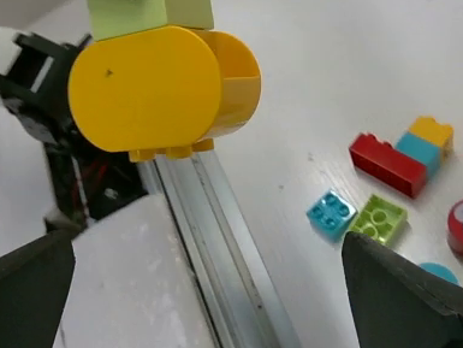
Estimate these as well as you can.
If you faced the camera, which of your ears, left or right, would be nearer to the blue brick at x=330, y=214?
Left.

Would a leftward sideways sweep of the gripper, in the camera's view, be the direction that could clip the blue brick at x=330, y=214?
No.

